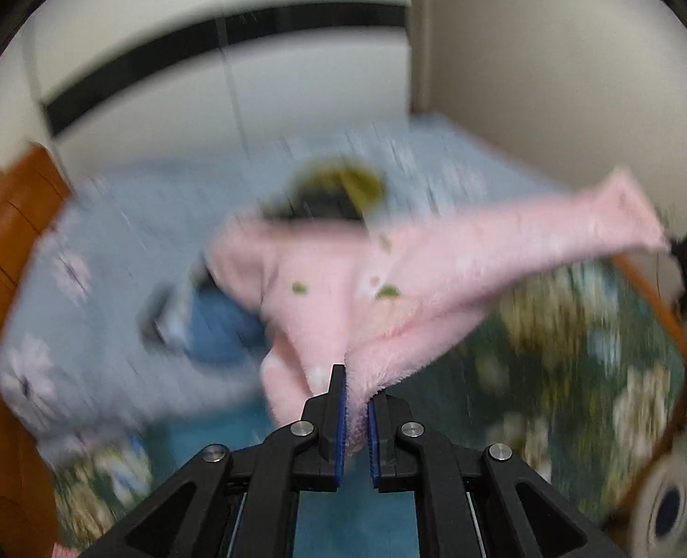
farther from lens, the spot at (208, 210) or the spot at (253, 401) ... spot at (208, 210)
the spot at (590, 317) depth from viewpoint (cm) ... 51.3
the spot at (186, 437) z-depth (cm) ... 44.2
distance from the spot at (474, 203) to the spot at (590, 317) (cm) ... 45.0
